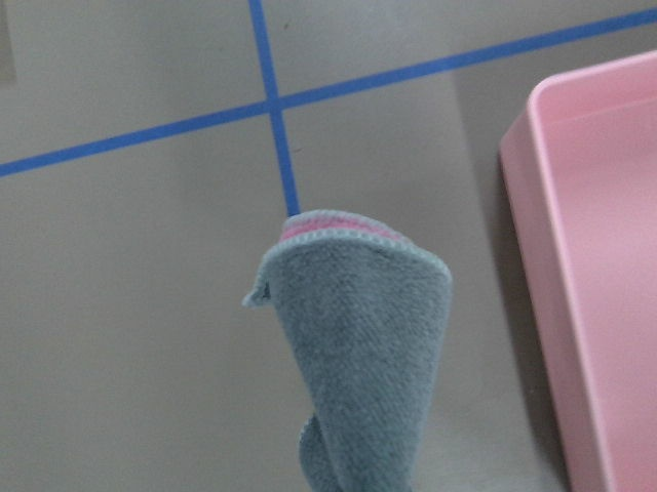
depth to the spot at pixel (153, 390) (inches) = 15.4
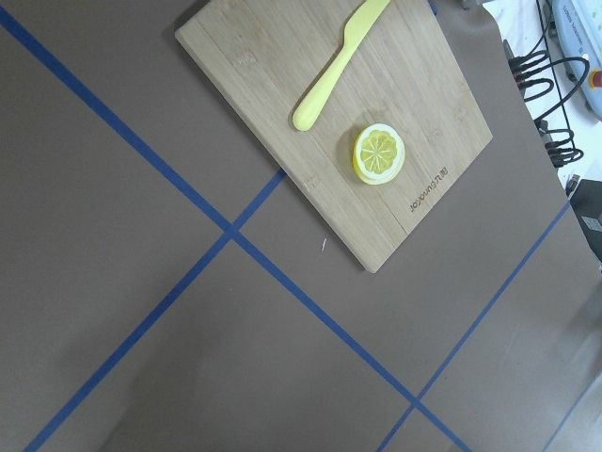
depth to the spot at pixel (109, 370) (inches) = 16.4
